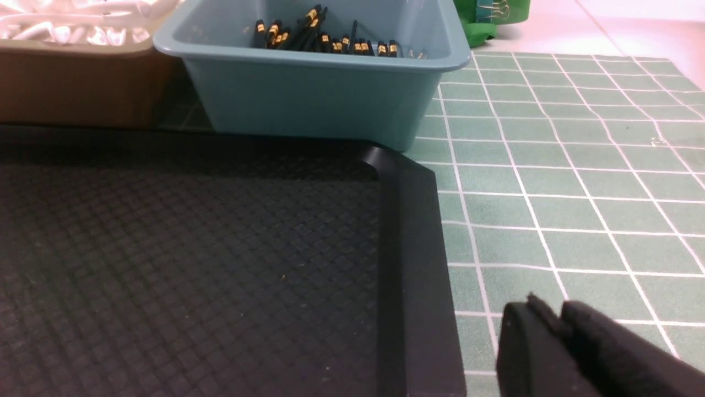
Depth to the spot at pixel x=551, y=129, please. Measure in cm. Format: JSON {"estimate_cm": 46.7}
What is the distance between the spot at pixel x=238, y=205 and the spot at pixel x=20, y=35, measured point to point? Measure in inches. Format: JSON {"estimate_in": 9.4}
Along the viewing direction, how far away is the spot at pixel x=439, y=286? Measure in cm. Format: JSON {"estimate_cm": 27.3}
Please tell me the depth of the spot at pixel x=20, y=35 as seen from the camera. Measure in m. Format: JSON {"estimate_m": 0.405}
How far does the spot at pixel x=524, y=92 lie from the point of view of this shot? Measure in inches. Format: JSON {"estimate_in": 20.7}
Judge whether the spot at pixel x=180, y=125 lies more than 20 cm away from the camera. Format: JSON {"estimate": true}
